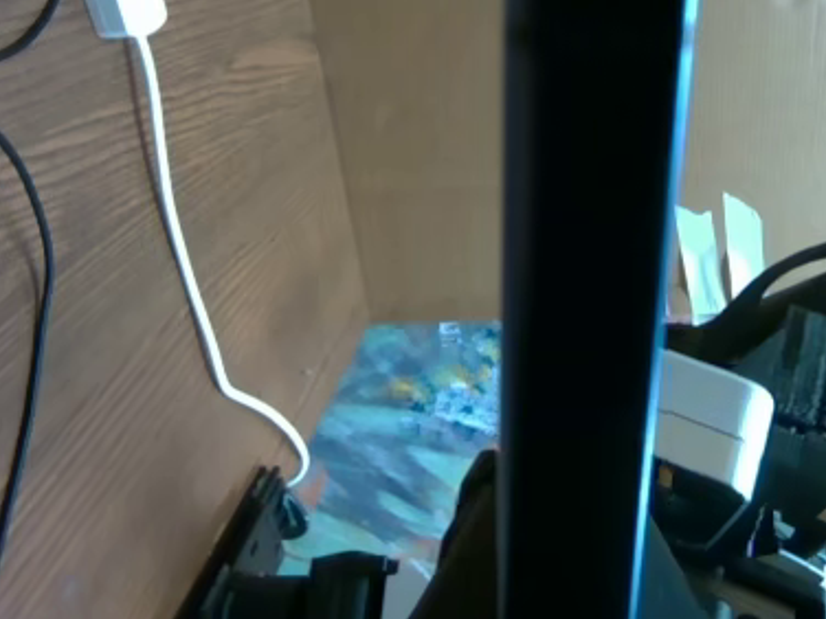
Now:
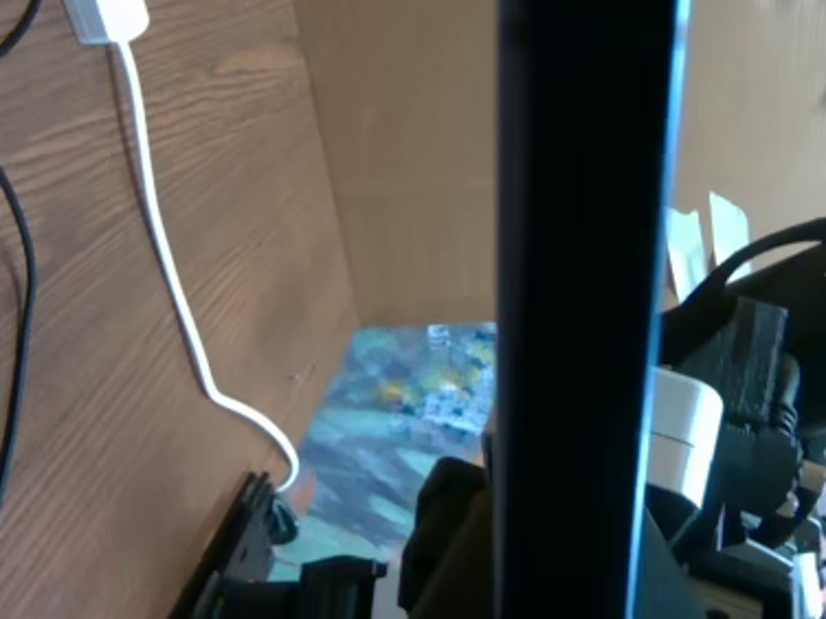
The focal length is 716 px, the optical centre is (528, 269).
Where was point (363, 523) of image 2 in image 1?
[372, 519]
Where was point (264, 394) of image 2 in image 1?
[276, 388]
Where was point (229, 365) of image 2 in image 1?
[241, 359]
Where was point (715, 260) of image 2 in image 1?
[728, 261]
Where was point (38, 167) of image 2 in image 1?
[56, 161]
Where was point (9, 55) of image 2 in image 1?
[30, 49]
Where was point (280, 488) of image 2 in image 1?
[290, 483]
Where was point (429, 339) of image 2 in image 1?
[440, 336]
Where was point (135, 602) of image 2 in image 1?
[146, 594]
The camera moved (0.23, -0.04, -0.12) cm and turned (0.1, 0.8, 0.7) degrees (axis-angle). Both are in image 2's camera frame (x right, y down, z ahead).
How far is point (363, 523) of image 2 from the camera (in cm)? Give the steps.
Match in image 1: (372, 519)
Lens distortion: small
Corrected for the turn = (372, 519) rotated by (-0.1, -0.8, -0.7) degrees = (364, 523)
Disparity in x = 364 - 363 = 1 px, too small to triangulate
Depth ≈ 124.4 cm
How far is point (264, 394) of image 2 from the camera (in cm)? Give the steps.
Match in image 1: (276, 388)
Lens distortion: small
Corrected for the turn = (276, 388) rotated by (-0.1, -0.8, -0.7) degrees = (266, 393)
Disparity in x = 266 - 264 = 2 px, too small to triangulate
Depth ≈ 73.9 cm
